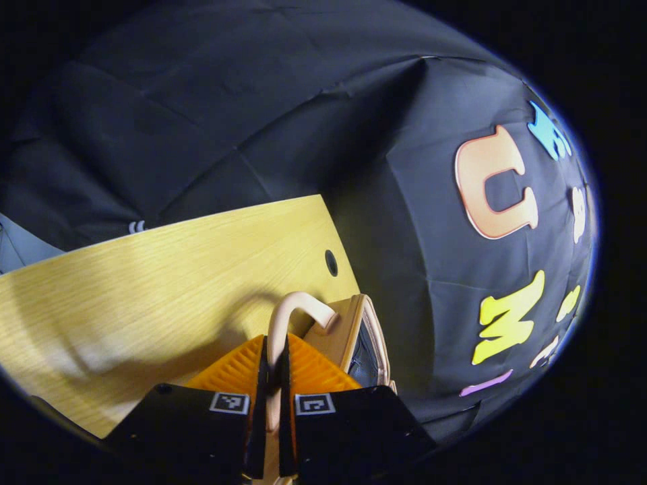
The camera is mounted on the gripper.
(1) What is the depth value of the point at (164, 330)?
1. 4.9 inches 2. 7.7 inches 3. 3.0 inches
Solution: 3
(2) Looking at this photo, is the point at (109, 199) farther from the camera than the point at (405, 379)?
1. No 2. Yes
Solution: 1
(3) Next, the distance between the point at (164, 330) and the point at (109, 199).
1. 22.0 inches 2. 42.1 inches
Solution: 1
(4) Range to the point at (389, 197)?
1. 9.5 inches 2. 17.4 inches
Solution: 2
